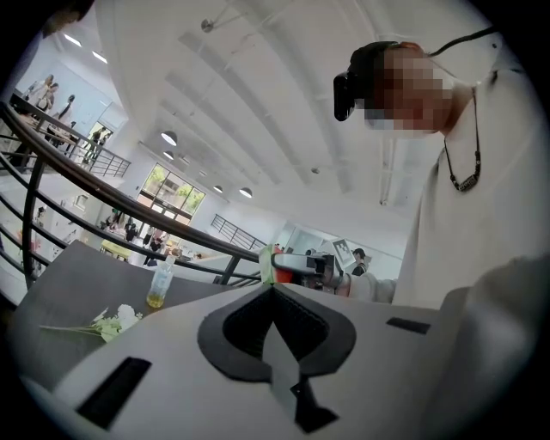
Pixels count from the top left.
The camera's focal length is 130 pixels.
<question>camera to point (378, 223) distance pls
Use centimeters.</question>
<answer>281.2 centimeters.</answer>
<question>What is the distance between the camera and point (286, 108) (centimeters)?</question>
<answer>226.6 centimeters.</answer>
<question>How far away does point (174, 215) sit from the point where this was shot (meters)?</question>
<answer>5.886 meters.</answer>
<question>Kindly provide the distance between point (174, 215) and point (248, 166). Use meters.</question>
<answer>4.673 meters.</answer>
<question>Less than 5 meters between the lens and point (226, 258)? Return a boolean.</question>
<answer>True</answer>
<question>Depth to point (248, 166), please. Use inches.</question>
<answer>191.7 inches.</answer>
